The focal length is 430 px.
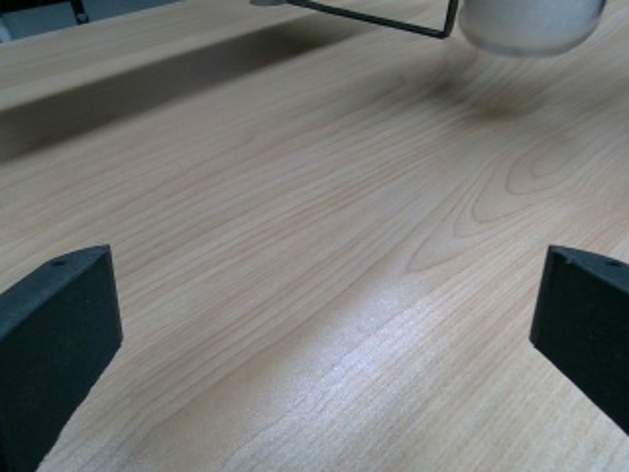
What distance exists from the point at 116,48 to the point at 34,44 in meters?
0.09

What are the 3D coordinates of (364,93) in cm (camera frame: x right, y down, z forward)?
(3.3, -9.6, 29.1)

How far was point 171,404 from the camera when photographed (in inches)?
5.05

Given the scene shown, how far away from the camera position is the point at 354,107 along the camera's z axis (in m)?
0.28

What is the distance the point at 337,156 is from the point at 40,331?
0.19 m

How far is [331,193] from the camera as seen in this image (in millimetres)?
208

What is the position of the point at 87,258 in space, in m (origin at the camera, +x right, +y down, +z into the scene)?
(-0.045, 0.004, 0.081)

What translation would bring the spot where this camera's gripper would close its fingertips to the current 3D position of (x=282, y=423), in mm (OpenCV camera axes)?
(-10, 48, 11)

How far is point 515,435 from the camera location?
0.409ft

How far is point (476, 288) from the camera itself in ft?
0.54

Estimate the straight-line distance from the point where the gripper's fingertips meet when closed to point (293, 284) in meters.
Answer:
0.05

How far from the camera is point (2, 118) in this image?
0.866ft

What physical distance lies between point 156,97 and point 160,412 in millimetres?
228

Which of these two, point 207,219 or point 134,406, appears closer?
point 134,406

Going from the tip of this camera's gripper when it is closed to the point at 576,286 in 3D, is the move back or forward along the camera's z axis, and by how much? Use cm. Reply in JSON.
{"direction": "back", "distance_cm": 3.4}

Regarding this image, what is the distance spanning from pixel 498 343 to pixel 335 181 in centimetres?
10.5

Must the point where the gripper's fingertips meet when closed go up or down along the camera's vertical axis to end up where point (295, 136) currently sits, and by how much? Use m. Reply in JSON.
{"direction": "up", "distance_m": 0.065}

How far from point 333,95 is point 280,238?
0.14m

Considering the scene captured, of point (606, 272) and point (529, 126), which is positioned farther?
point (529, 126)

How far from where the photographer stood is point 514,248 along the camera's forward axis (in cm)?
18.1

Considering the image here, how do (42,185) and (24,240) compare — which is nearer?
(24,240)

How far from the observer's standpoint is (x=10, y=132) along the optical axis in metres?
0.25

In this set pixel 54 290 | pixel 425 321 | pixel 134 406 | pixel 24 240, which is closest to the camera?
pixel 54 290

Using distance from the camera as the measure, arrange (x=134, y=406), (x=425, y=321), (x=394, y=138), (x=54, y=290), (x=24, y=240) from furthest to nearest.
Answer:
1. (x=394, y=138)
2. (x=24, y=240)
3. (x=425, y=321)
4. (x=134, y=406)
5. (x=54, y=290)

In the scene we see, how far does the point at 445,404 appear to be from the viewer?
0.13m

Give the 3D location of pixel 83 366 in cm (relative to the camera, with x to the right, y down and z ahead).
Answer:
(-4.3, 2.4, 7.6)
